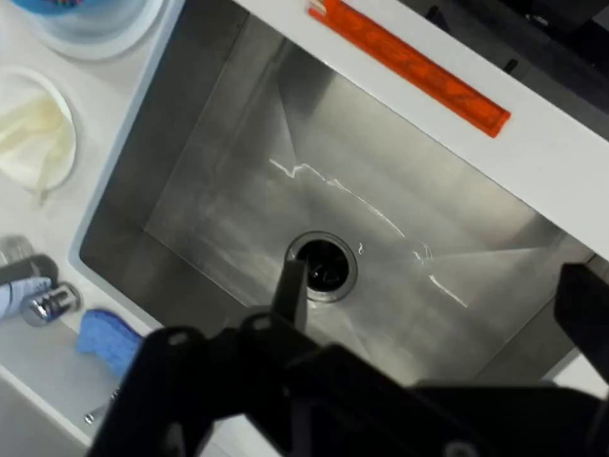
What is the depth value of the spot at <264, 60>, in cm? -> Around 67.5 centimeters.
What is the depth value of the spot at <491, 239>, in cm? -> Around 62.5 centimeters.
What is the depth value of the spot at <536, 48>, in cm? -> Around 116.8 centimeters.
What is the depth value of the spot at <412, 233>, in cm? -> Around 66.8 centimeters.
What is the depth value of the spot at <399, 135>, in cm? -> Around 63.8 centimeters.
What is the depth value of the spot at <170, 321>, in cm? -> Around 71.8 centimeters.
